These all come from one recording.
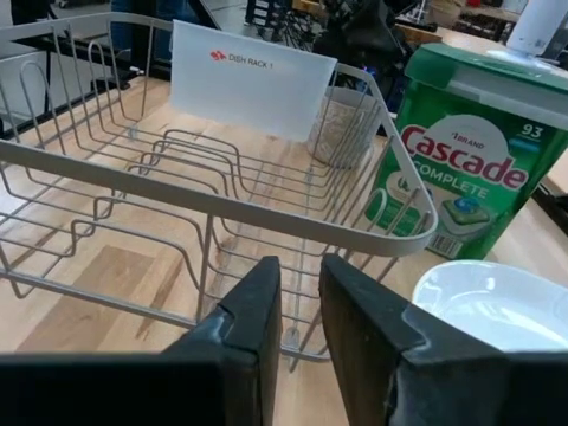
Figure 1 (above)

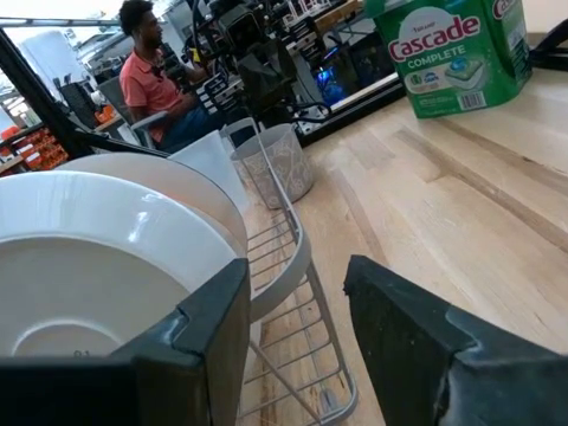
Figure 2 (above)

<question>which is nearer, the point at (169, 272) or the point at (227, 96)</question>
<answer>The point at (169, 272) sits closer.</answer>
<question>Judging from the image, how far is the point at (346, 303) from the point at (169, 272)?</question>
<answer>That's roughly 21.9 cm.</answer>
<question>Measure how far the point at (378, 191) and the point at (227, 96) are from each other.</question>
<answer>Looks like 26.4 cm.</answer>
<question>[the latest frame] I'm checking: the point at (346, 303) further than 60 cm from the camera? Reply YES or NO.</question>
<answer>NO</answer>
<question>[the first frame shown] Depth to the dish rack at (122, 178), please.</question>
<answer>About 15.7 cm.</answer>
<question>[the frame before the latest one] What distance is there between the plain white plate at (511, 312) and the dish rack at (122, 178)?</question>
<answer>It comes to 33.4 cm.</answer>
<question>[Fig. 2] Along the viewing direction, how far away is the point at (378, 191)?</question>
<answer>Close to 47.1 cm.</answer>
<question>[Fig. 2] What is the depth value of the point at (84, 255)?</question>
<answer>Estimated at 14.8 cm.</answer>
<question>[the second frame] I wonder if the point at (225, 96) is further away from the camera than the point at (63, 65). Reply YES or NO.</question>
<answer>NO</answer>
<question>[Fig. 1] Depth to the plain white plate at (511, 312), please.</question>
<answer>The camera is 33.8 cm from the plain white plate at (511, 312).</answer>
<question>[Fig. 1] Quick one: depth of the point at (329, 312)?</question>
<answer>Estimated at 9.7 cm.</answer>
